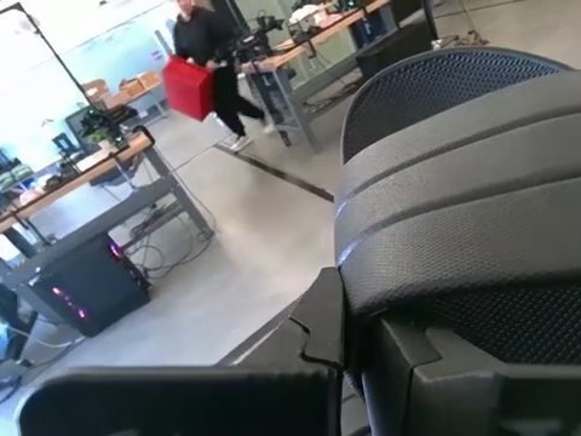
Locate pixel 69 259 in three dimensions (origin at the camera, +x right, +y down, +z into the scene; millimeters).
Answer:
(-1281, 244, 2374)

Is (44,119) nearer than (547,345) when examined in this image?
No

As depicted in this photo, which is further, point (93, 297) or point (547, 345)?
point (93, 297)

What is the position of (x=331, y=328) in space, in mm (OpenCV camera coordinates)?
(7, 20, 70)

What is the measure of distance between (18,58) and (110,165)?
1631mm

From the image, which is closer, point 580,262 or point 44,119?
point 580,262

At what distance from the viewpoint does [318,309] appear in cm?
7.8

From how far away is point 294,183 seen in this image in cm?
299.9

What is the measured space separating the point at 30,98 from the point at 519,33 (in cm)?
421.0

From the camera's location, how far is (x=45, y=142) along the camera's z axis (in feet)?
11.27

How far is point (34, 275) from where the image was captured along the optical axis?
237.1 cm

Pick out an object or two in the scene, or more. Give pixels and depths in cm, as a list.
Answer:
- ribbed strap [499,207]: 7.9 cm

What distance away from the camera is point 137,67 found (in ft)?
14.19

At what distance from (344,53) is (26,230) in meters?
2.68

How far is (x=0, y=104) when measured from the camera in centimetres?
331.8

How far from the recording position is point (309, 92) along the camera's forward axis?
3070mm

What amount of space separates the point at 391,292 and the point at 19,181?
3007 millimetres

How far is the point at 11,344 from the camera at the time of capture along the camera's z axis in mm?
2573
